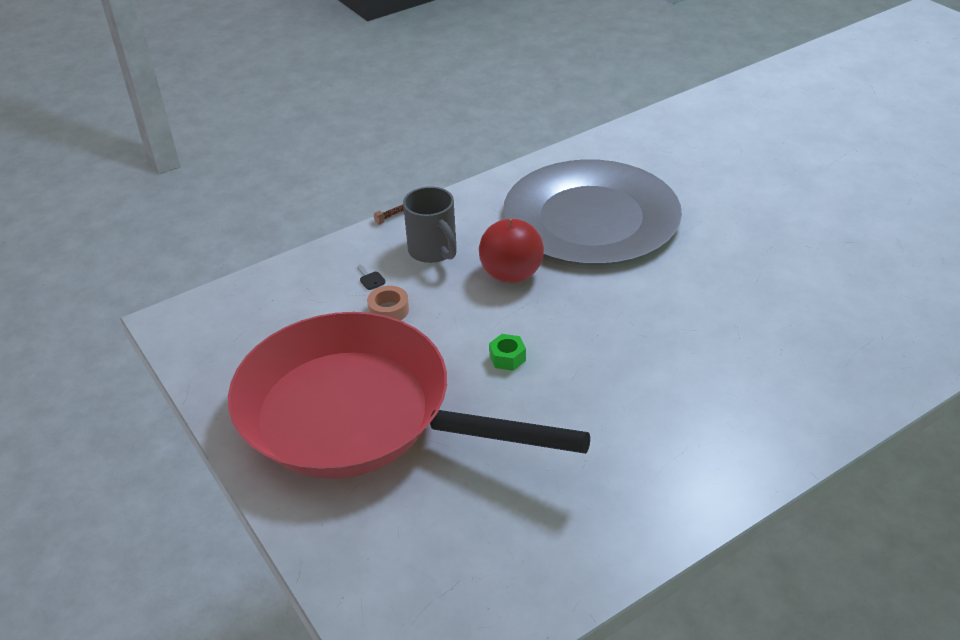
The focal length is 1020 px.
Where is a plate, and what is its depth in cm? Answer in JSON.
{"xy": [595, 210], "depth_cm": 141.6}
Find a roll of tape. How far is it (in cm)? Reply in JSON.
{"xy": [389, 296], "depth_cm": 128.5}
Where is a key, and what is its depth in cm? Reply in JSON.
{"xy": [371, 279], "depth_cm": 132.1}
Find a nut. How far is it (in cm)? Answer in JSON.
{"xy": [507, 358], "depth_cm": 118.0}
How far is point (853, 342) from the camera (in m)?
1.208
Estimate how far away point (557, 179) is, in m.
1.465
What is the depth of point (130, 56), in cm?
258.3
